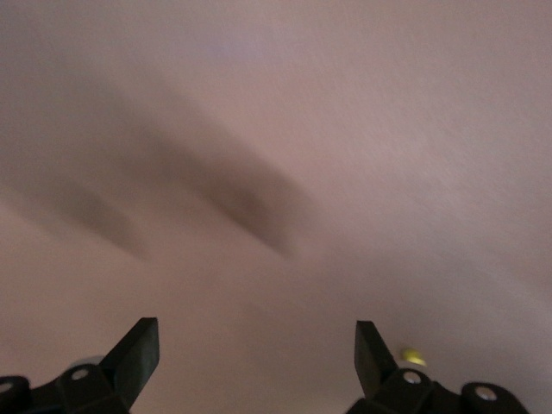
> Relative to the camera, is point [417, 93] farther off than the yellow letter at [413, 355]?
nope
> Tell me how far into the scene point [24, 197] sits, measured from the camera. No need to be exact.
8 inches
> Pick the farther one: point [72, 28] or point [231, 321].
point [231, 321]
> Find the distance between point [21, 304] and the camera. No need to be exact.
9 inches
